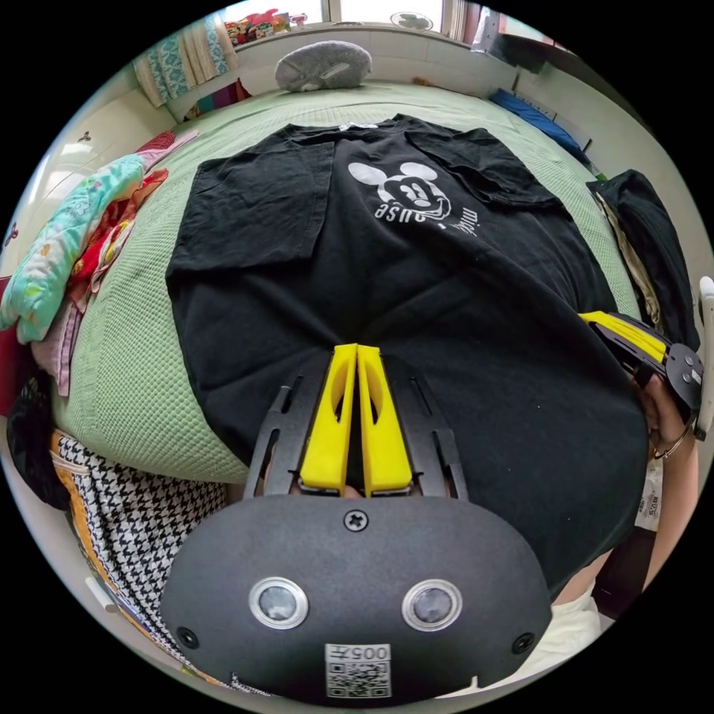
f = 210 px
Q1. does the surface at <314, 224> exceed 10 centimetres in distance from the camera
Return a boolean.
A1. True

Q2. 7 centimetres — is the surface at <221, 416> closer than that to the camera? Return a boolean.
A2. False

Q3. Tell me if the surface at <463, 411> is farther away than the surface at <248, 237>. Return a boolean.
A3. False

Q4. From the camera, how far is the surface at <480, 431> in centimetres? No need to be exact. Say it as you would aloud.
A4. Fourteen centimetres

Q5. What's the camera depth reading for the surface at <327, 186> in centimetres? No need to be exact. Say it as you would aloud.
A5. Nineteen centimetres

